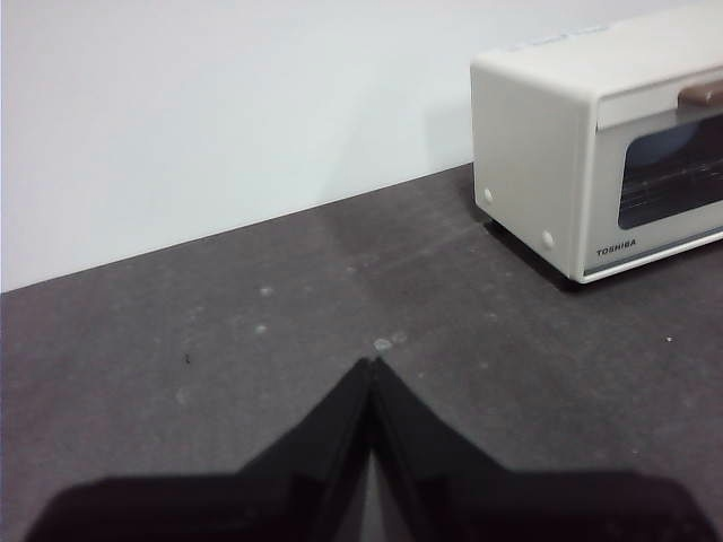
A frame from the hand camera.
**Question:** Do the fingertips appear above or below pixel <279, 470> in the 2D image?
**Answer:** above

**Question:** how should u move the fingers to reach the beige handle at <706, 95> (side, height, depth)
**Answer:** right: 0.251 metres, then up: 0.060 metres, then forward: 0.302 metres

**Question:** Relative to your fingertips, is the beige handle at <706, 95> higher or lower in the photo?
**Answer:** higher

